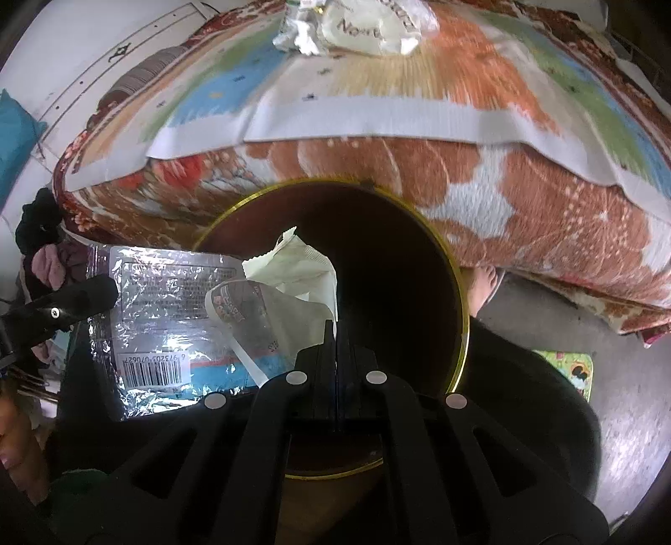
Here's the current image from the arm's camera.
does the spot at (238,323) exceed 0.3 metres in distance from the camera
No
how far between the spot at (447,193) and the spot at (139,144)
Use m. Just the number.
0.412
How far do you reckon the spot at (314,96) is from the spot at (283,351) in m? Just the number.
0.209
